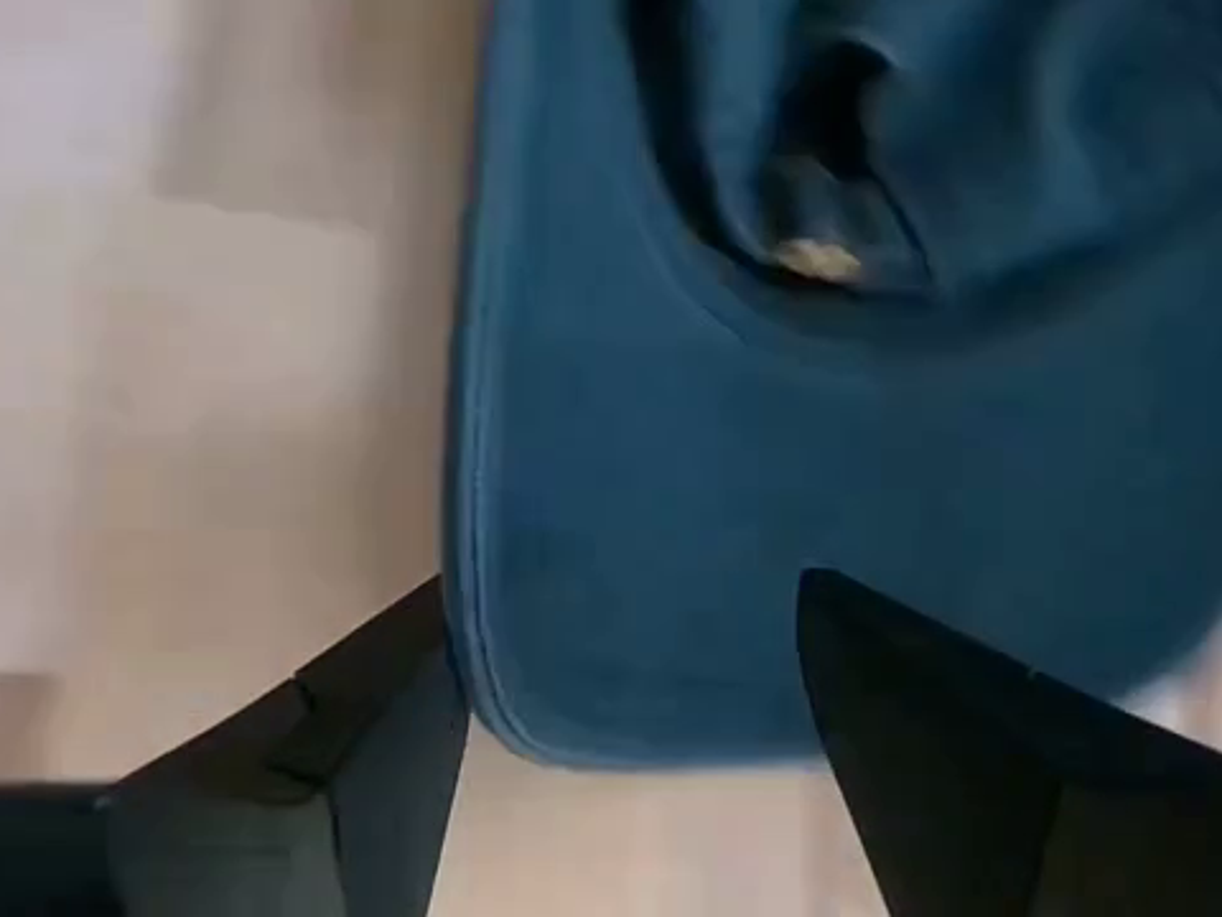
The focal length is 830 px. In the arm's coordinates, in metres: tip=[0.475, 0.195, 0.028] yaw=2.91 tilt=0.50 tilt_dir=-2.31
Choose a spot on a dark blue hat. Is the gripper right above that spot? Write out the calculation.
Dark blue hat: at (897, 255)
Going straight down, the gripper lands at: (601, 584)
Offset right in the image ≈ 0.049 m
Offset up in the image ≈ 0.055 m
Image right, in the arm's axes = (cos(yaw), sin(yaw)) = (cos(2.91), sin(2.91)) = (-0.973, 0.230)
Image up, in the arm's axes = (-sin(yaw), cos(yaw)) = (-0.230, -0.973)
Move = offset right × image right + offset up × image up = 0.049 × (-0.973, 0.230) + 0.055 × (-0.230, -0.973) = (-0.060, -0.042) m
Goal = tip + move = (0.475, 0.195) + (-0.060, -0.042) = (0.415, 0.153) m
Distance to move = √((-0.060)² + (-0.042)²) = 0.073 m
Lined up (within 0.02 m)? 0.073 ≥ 0.02, so no
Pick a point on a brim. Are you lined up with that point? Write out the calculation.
Brim: at (1027, 469)
Going straight down, the gripper lands at: (601, 584)
Offset right in the image ≈ 0.081 m
Offset up in the image ≈ 0.020 m
Image right, in the arm's axes = (cos(yaw), sin(yaw)) = (cos(2.91), sin(2.91)) = (-0.973, 0.230)
Image up, in the arm's axes = (-sin(yaw), cos(yaw)) = (-0.230, -0.973)
Move = offset right × image right + offset up × image up = 0.081 × (-0.973, 0.230) + 0.020 × (-0.230, -0.973) = (-0.083, -0.001) m
Goal = tip + move = (0.475, 0.195) + (-0.083, -0.001) = (0.392, 0.194) m
Distance to move = √((-0.083)² + (-0.001)²) = 0.083 m
Lined up (within 0.02 m)? 0.083 ≥ 0.02, so no
